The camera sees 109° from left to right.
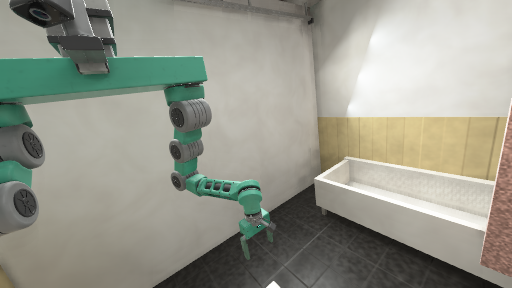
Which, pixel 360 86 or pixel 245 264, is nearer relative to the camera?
pixel 245 264

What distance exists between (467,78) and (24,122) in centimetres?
275.8

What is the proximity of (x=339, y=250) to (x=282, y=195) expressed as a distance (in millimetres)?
1011

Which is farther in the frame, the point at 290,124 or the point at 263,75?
the point at 290,124

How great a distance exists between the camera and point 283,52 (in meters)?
2.348

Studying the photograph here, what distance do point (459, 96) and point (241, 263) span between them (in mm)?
2589

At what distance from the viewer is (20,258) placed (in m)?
1.195

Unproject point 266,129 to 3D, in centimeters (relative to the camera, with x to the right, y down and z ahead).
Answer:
(13.4, -18.4, 232.5)

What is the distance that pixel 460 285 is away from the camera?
134.6 cm

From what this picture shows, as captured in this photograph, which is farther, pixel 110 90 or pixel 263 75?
pixel 263 75

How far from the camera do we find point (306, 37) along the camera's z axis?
8.435 feet

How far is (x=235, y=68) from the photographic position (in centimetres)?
196.7

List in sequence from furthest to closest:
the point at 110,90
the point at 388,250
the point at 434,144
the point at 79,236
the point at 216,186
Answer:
1. the point at 434,144
2. the point at 388,250
3. the point at 79,236
4. the point at 216,186
5. the point at 110,90

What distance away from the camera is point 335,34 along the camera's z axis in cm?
237.5

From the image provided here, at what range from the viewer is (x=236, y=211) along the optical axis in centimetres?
219.2

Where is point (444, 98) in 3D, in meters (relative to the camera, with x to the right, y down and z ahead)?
(1.814, -0.438, 1.759)

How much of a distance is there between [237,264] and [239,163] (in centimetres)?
101.9

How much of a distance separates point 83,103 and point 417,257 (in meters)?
2.935

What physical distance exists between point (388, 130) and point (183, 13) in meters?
2.508

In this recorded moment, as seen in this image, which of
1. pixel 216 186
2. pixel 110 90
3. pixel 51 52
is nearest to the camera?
pixel 110 90

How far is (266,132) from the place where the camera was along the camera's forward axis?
2331mm

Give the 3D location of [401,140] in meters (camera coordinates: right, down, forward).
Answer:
(1.689, -0.041, 2.123)

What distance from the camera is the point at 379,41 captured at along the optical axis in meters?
2.033
